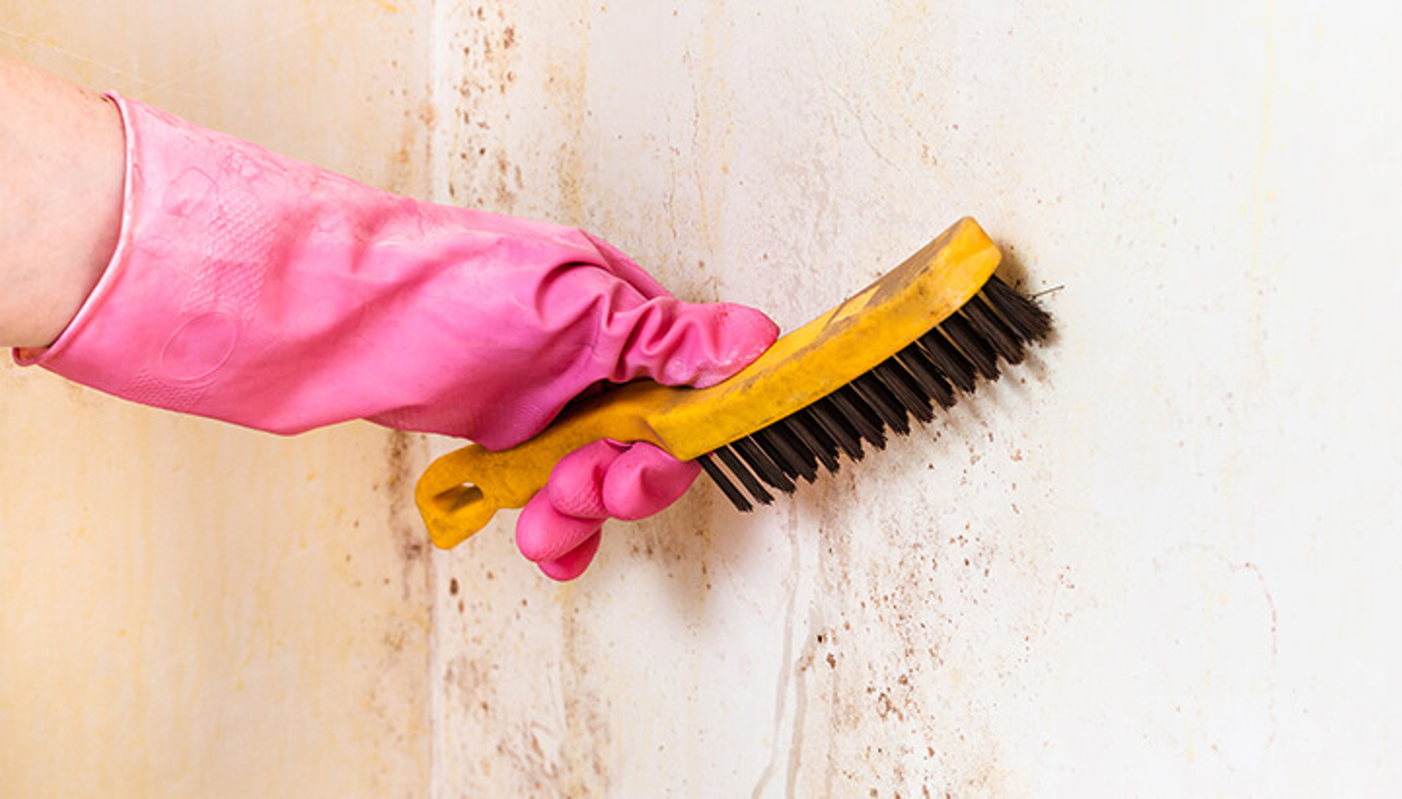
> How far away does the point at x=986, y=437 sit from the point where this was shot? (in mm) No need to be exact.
That's 588 millimetres.
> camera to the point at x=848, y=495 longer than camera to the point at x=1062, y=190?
Yep
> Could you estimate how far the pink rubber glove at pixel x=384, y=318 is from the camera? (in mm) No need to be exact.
That's 585 millimetres.
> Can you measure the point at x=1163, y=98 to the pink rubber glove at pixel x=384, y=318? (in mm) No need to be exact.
The distance is about 298 millimetres.
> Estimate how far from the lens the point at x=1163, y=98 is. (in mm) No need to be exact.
About 515 millimetres from the camera.
